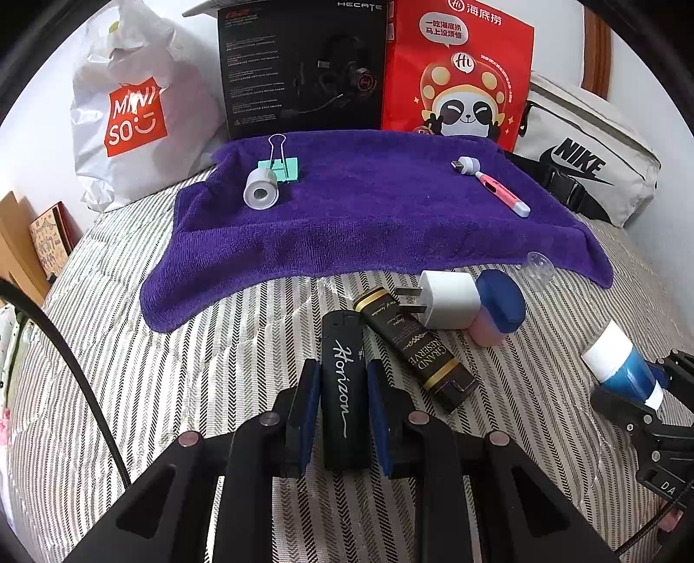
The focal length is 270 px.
- Determine whether the point at (337, 119) is positioned at a distance of less than 200 millimeters from the camera.
A) Yes B) No
- B)
- Determine whether the point at (400, 122) is positioned at a distance of less than 500 millimeters from the camera.
A) No B) Yes
- B)
- Determine whether the point at (497, 128) is positioned at a distance of less than 500 millimeters from the camera.
A) Yes B) No
- A)
- Determine whether the point at (120, 325) is positioned at a distance of less than 80 millimeters from the camera.
A) No B) Yes
- A)
